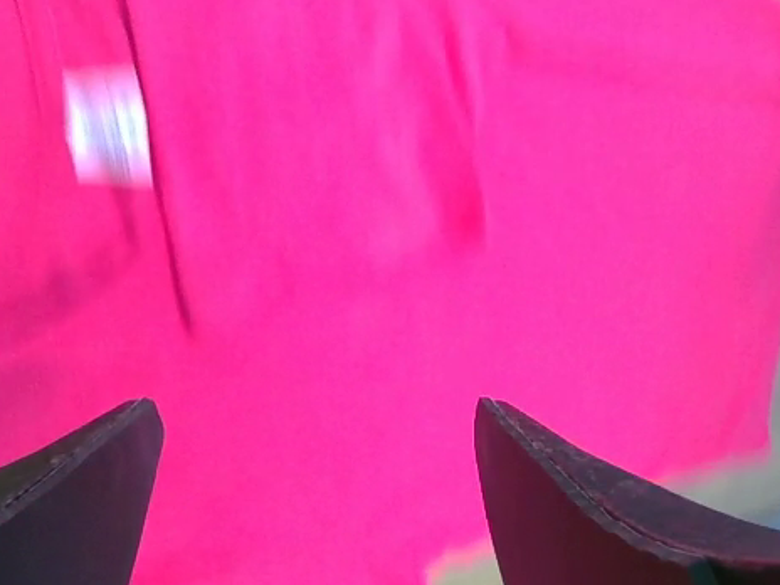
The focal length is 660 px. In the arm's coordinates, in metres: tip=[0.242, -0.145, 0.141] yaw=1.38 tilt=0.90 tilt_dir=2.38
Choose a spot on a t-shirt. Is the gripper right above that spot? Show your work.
T-shirt: pixel (325, 187)
Spot straight below the gripper: (141, 337)
Offset right in the picture ≈ 0.086 m
Offset up in the picture ≈ 0.059 m
Picture right, in the arm's axes = (cos(yaw), sin(yaw)) = (cos(1.38), sin(1.38)) = (0.190, 0.982)
Picture up, in the arm's axes = (-sin(yaw), cos(yaw)) = (-0.982, 0.190)
Move = offset right × picture right + offset up × picture up = 0.086 × (0.190, 0.982) + 0.059 × (-0.982, 0.190) = (-0.042, 0.096) m
Target = tip + move = (0.242, -0.145) + (-0.042, 0.096) = (0.200, -0.049) m
Length of the move = √((-0.042)² + 0.096²) = 0.105 m
Lined up (within 0.02 m)? 0.105 ≥ 0.02, so no
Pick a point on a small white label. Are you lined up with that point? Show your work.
Small white label: pixel (105, 100)
Spot straight below the gripper: (141, 337)
Offset right in the picture ≈ -0.008 m
Offset up in the picture ≈ 0.088 m
Picture right, in the arm's axes = (cos(yaw), sin(yaw)) = (cos(1.38), sin(1.38)) = (0.190, 0.982)
Picture up, in the arm's axes = (-sin(yaw), cos(yaw)) = (-0.982, 0.190)
Move = offset right × picture right + offset up × picture up = -0.008 × (0.190, 0.982) + 0.088 × (-0.982, 0.190) = (-0.088, 0.009) m
Target = tip + move = (0.242, -0.145) + (-0.088, 0.009) = (0.154, -0.136) m
Length of the move = √((-0.088)² + 0.009²) = 0.088 m
Lined up (within 0.02 m)? 0.088 ≥ 0.02, so no
